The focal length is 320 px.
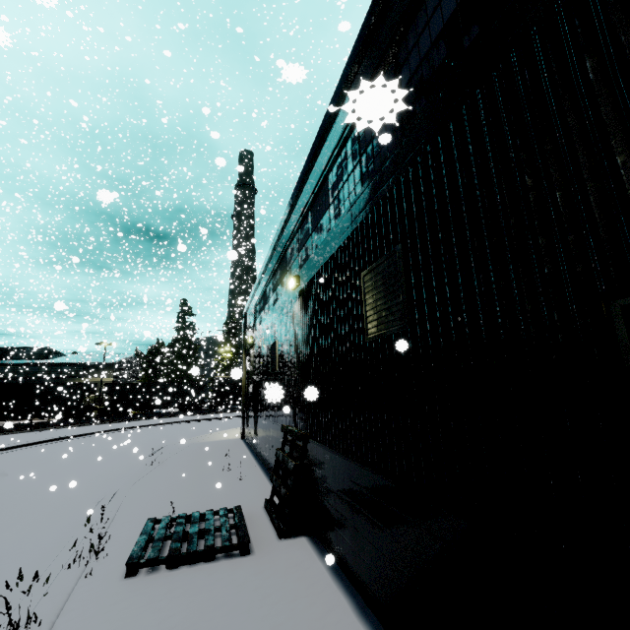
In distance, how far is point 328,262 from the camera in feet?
19.8

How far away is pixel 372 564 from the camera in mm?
4027

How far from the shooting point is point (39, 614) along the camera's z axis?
4098 millimetres

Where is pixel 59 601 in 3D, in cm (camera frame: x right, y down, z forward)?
(-354, 397, 436)

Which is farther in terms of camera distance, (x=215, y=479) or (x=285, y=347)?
(x=215, y=479)

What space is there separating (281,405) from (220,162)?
24.0 ft

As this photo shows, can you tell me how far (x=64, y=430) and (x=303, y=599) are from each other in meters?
31.7

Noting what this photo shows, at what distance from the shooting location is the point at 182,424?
31266mm

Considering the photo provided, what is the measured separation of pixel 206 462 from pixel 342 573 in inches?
381

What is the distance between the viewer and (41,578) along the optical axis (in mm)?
5348

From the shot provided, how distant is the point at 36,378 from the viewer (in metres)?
44.0

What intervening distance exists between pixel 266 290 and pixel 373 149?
9873 mm

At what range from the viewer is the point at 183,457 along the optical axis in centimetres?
1409

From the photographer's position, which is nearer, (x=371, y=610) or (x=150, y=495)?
(x=371, y=610)

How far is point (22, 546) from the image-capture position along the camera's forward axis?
670cm

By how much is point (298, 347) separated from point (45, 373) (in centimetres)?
5313

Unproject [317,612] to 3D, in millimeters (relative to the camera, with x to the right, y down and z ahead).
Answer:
(31, 3807, 4027)

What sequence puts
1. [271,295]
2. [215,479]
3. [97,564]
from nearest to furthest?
[97,564], [215,479], [271,295]

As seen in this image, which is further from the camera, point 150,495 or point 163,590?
point 150,495

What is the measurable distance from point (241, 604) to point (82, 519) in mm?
6479

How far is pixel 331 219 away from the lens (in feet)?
21.0

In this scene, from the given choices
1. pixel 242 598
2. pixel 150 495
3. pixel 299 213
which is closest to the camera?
pixel 242 598

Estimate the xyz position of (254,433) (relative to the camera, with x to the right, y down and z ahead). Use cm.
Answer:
(-290, 568, 1509)
